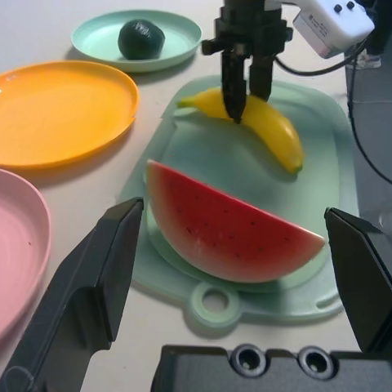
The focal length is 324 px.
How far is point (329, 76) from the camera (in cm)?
47.6
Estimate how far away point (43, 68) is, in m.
0.429
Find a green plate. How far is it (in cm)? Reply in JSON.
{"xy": [180, 37], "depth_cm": 53.1}
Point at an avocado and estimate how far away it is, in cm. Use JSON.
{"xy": [139, 38], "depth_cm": 45.6}
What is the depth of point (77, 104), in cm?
39.9
